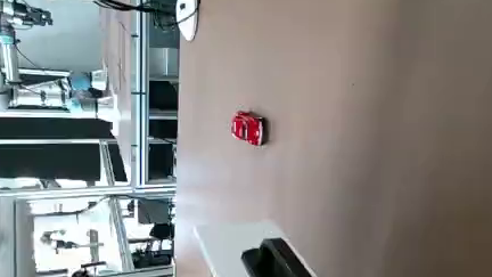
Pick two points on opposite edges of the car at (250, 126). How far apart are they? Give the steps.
Physical size ≈ 4.9 cm
Edge pixels: (245, 140), (256, 114)
Size in the image = √((256 − 245)² + (140 − 114)²) = 28 px
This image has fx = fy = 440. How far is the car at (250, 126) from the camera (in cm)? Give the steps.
Distance from the camera = focal length × physical size / size in the image = 440 × 4.9 / 28 = 77.0 cm
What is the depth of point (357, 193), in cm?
50.3
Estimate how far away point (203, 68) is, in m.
1.076
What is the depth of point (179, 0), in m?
1.114
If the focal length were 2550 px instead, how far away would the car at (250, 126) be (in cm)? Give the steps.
Distance from the camera = focal length × physical size / size in the image = 2550 × 4.9 / 28 = 446.2 cm
